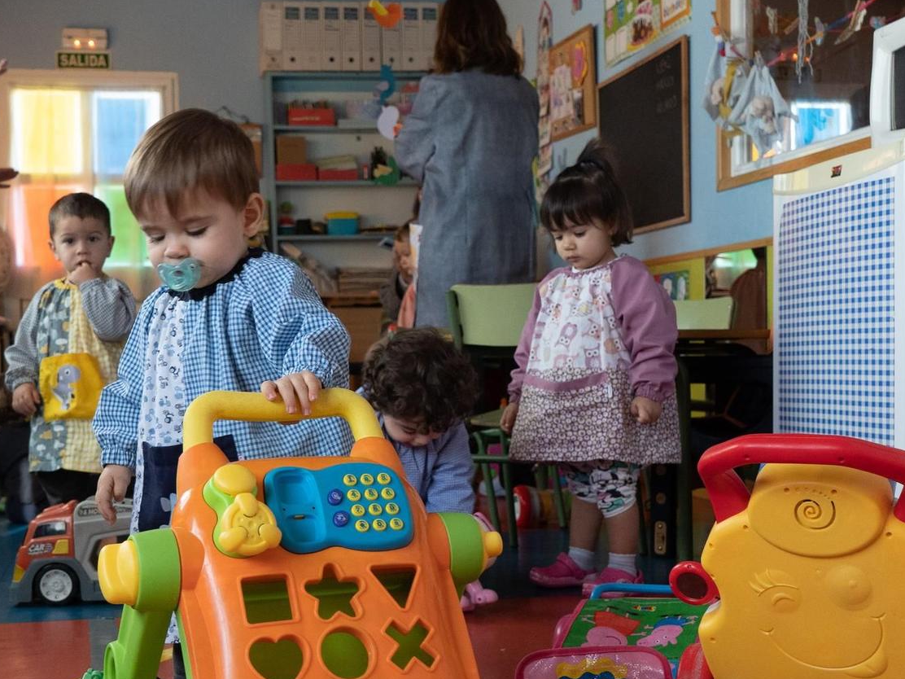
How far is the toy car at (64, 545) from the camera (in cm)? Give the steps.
Endpoints: (24, 533), (130, 533)
Physical span: about 23.7 cm
Span in the image = 130 - 24 = 106 px
Focal length: about 1310 px
Depth = focal length * physical span / span in the image = 1310 * 23.7 / 106 = 292.9 cm
